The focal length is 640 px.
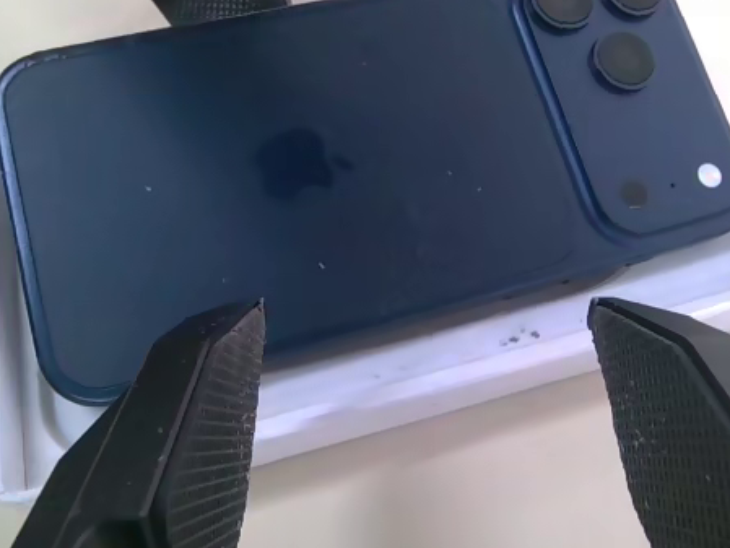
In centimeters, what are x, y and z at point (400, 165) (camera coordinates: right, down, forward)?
(0.8, -2.4, 14.0)

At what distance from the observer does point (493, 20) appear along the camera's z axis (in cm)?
15.0

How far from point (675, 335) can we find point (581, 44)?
0.325 feet

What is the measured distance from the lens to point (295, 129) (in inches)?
5.44

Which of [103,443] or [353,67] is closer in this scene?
[103,443]

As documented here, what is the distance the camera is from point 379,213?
137 mm

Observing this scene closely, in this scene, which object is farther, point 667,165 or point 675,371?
point 667,165

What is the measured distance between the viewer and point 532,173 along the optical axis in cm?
14.4

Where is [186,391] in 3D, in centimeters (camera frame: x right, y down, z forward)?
(-1.9, 1.3, 6.9)

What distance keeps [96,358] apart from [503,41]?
0.113 metres

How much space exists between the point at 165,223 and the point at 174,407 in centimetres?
7.2

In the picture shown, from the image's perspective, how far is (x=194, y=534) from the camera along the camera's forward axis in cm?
6.5

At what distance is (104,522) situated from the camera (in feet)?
0.184

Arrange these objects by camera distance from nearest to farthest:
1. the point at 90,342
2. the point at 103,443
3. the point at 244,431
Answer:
the point at 103,443 → the point at 244,431 → the point at 90,342

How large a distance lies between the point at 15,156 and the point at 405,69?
8.5 cm

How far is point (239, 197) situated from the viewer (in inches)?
5.28

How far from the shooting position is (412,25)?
14.7cm

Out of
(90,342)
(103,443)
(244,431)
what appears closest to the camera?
(103,443)

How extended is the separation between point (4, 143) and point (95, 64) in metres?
0.025

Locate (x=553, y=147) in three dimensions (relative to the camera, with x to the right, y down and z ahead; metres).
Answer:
(0.043, -0.029, 0.146)

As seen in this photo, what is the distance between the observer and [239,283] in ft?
0.424

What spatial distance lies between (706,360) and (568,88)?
0.311 feet

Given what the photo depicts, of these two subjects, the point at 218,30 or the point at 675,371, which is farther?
the point at 218,30
